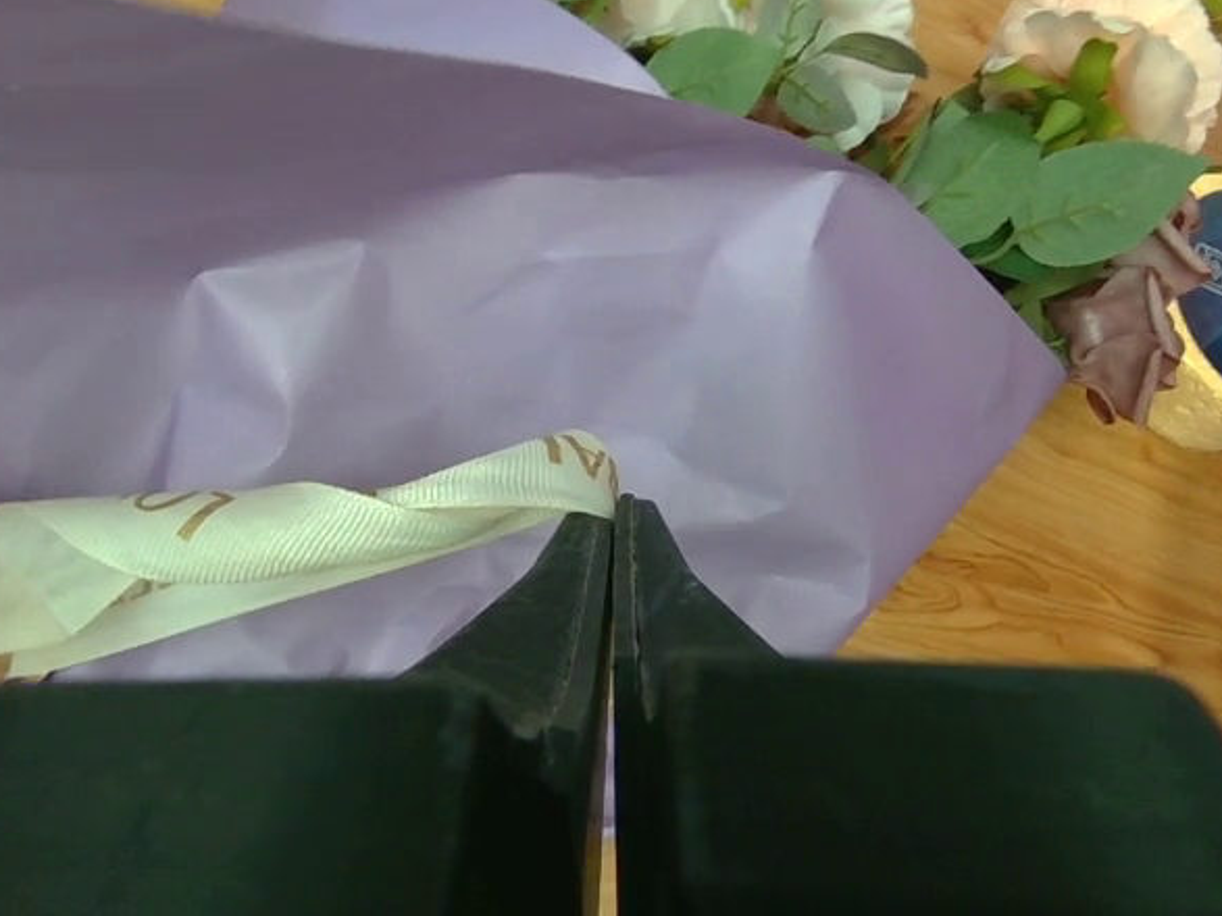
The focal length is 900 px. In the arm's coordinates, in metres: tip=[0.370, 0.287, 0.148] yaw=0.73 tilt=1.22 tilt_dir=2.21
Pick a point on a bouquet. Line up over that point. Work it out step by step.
Bouquet: pixel (758, 5)
Spot straight below the gripper: (490, 608)
Gap right in the picture ≈ 0.069 m
Gap up in the picture ≈ 0.180 m
Picture right, in the arm's axes = (cos(yaw), sin(yaw)) = (cos(0.73), sin(0.73)) = (0.745, 0.667)
Picture up, in the arm's axes = (-sin(yaw), cos(yaw)) = (-0.667, 0.745)
Move = gap right * picture right + gap up * picture up = 0.069 * (0.745, 0.667) + 0.180 * (-0.667, 0.745) = (-0.069, 0.180) m
Goal = tip + move = (0.370, 0.287) + (-0.069, 0.180) = (0.301, 0.467) m
Length of the move = sqrt((-0.069)^2 + 0.180^2) = 0.193 m
Lined up already (within 0.02 m)? 0.193 >= 0.02, so no
